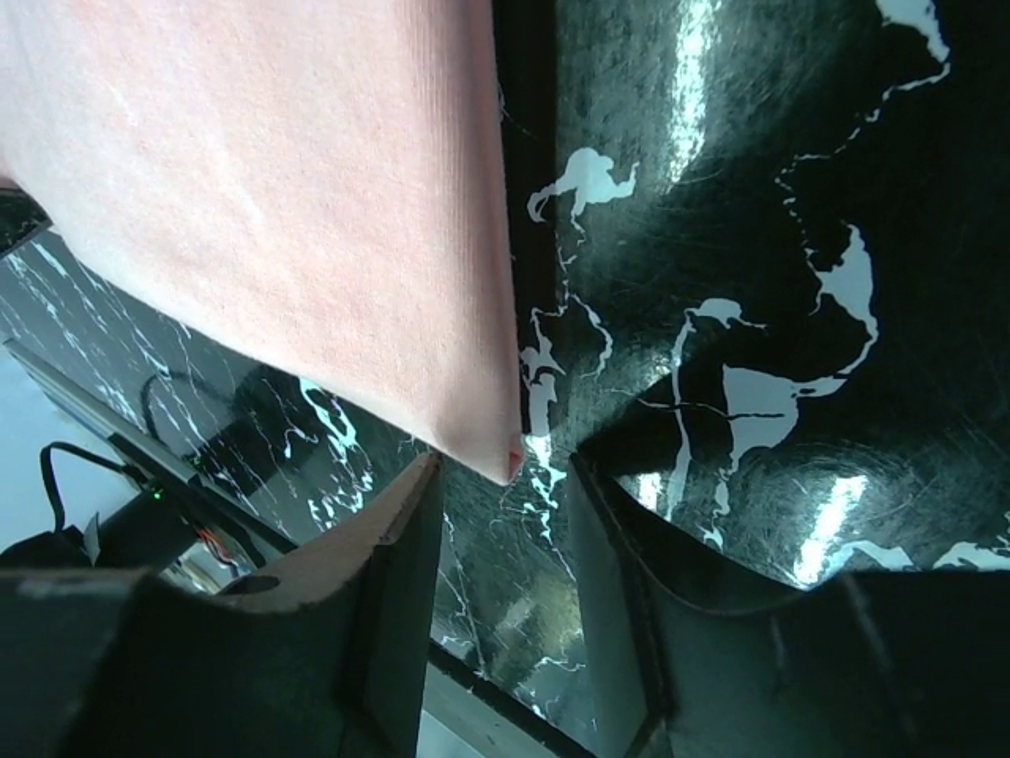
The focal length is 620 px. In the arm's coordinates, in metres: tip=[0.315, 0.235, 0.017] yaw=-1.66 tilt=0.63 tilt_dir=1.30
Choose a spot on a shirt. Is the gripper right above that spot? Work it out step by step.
Shirt: pixel (269, 207)
Where the gripper would land: (504, 466)
Offset right in the picture: about -0.049 m
Offset up in the picture: about 0.059 m
Picture right, in the arm's axes = (cos(yaw), sin(yaw)) = (cos(-1.66), sin(-1.66)) = (-0.089, -0.996)
Picture up, in the arm's axes = (-sin(yaw), cos(yaw)) = (0.996, -0.089)
Move = offset right * picture right + offset up * picture up = -0.049 * (-0.089, -0.996) + 0.059 * (0.996, -0.089) = (0.063, 0.044) m
New position = tip + move = (0.315, 0.235) + (0.063, 0.044) = (0.378, 0.279) m
Distance to move = sqrt(0.063^2 + 0.044^2) = 0.077 m
Lined up (within 0.02 m)? 0.077 >= 0.02, so no
